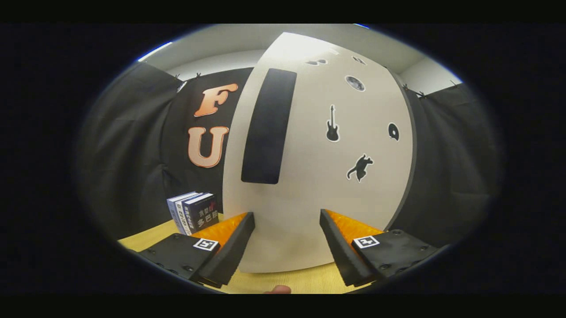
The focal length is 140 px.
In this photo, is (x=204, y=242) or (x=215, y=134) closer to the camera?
(x=204, y=242)

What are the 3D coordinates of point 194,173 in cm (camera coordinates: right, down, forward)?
(-62.8, 7.1, 85.2)

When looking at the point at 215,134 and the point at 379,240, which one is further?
the point at 215,134

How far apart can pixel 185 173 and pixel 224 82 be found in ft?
2.634

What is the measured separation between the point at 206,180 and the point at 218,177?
0.101m

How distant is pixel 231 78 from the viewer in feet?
2.658

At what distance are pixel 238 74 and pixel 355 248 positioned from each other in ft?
3.801

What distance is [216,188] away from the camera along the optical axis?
848 millimetres

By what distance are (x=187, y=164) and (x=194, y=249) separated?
3.328ft

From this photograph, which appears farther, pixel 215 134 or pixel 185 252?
pixel 215 134

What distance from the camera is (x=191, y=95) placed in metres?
0.825

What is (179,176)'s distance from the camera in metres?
0.847

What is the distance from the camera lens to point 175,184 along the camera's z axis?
2.760ft

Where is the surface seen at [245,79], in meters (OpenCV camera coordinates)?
(-0.279, -0.675, 0.802)

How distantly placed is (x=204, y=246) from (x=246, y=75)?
109.1cm

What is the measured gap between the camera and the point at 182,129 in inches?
32.81

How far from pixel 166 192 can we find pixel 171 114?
70.4 centimetres

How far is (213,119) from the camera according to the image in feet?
2.698

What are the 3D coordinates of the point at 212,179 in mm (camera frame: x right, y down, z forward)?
(-469, 112, 846)

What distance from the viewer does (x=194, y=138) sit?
83.7 cm

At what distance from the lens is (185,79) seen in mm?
854
